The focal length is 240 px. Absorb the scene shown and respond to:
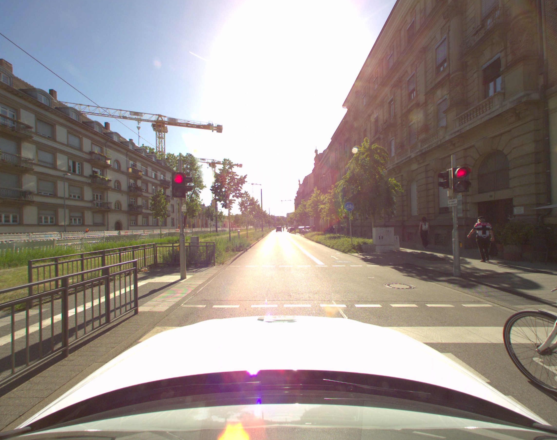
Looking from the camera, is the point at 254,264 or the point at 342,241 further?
the point at 342,241

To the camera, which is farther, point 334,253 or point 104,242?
point 104,242

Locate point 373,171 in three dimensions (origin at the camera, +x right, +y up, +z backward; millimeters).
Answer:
(5975, 3010, -15111)

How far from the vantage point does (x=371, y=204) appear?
48.3ft

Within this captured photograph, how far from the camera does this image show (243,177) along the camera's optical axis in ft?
55.7

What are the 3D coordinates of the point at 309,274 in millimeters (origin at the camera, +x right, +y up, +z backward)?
(1001, -1758, -7603)

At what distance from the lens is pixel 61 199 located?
2707 centimetres

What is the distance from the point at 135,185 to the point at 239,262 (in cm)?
3860

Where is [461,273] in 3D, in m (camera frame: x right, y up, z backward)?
(5.61, -1.64, -7.36)

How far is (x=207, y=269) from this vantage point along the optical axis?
332 inches

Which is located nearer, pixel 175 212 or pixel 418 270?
pixel 418 270

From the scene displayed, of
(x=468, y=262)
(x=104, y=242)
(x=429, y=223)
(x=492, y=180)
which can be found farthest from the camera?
(x=104, y=242)

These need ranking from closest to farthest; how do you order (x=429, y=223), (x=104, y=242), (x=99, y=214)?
(x=429, y=223) → (x=104, y=242) → (x=99, y=214)

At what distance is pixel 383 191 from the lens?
14.5 meters

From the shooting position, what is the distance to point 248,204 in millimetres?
25797

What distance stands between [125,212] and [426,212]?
41616mm

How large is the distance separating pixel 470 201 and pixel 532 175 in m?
3.48

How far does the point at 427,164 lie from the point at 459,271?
37.6 ft

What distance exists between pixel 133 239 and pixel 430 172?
25.7 meters

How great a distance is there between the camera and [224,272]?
796 centimetres

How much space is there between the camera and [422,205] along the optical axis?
17.3 metres

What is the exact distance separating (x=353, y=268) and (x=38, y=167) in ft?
108

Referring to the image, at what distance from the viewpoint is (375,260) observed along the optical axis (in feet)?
35.2
